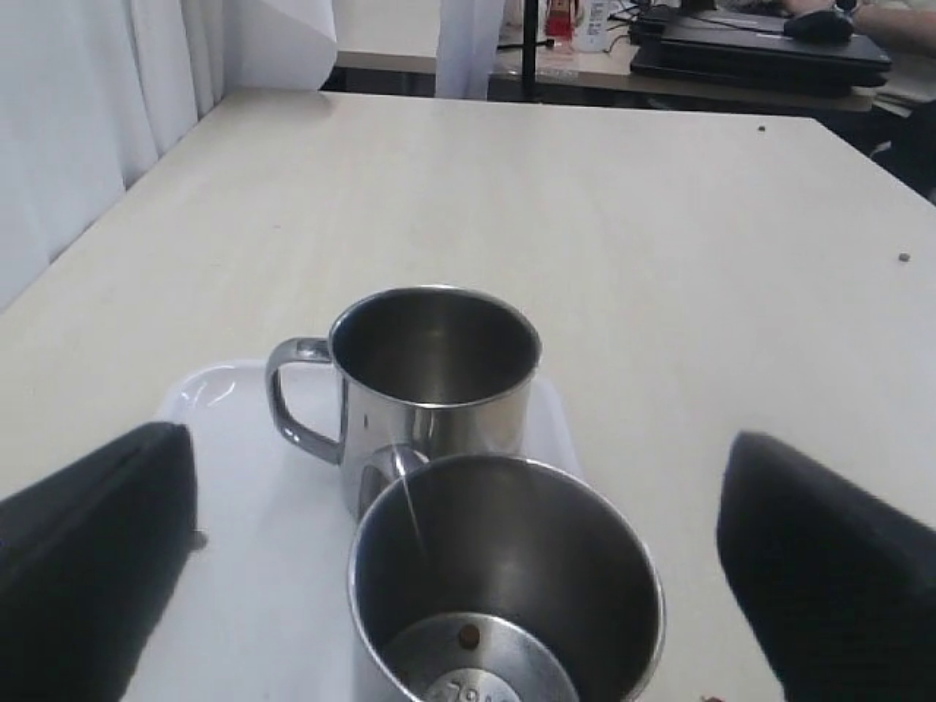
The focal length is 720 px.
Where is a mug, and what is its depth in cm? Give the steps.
Pixel: (436, 361)
Edges: (288, 439), (537, 334)
Size in pixels = √((537 - 288)² + (439 - 334)²) = 270 px
Actual size ≈ 11.0 cm
Depth = focal length × actual size / size in pixels = 720 × 11.0 / 270 = 29.3 cm
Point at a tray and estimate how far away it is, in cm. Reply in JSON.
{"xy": [255, 628], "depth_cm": 26.3}
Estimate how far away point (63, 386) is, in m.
0.371
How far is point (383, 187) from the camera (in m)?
0.612
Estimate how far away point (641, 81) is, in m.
1.073
